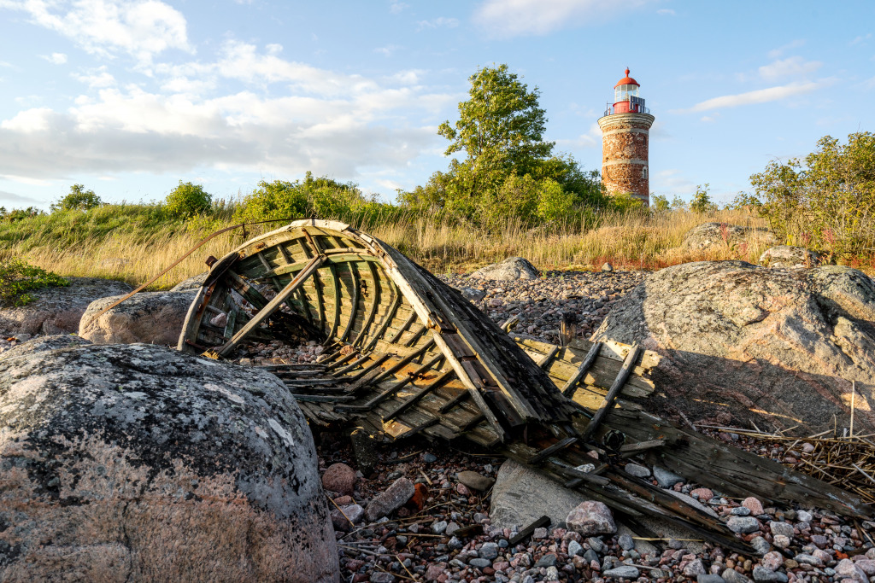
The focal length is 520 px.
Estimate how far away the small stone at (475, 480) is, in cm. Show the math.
Edges: (457, 473), (491, 486)
Physical size: about 23.8 cm
Apparent size = sqrt((491 - 457)^2 + (486 - 473)^2) = 36 px
Distance from the camera = focal length * physical size / apparent size = 520 * 23.8 / 36 = 343.8 cm
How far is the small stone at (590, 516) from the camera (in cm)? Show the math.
Edges: (565, 521), (614, 521)
Physical size: about 26.6 cm
Apparent size = 614 - 565 = 49 px
Distance from the camera = focal length * physical size / apparent size = 520 * 26.6 / 49 = 282.3 cm
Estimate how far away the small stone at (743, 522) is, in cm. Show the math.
Edges: (726, 524), (760, 524)
Physical size: about 18.7 cm
Apparent size = 760 - 726 = 34 px
Distance from the camera = focal length * physical size / apparent size = 520 * 18.7 / 34 = 286.0 cm
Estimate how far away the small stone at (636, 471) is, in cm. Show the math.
Edges: (624, 467), (651, 474)
Physical size: about 18.6 cm
Apparent size = sqrt((651 - 624)^2 + (474 - 467)^2) = 28 px
Distance from the camera = focal length * physical size / apparent size = 520 * 18.6 / 28 = 345.4 cm
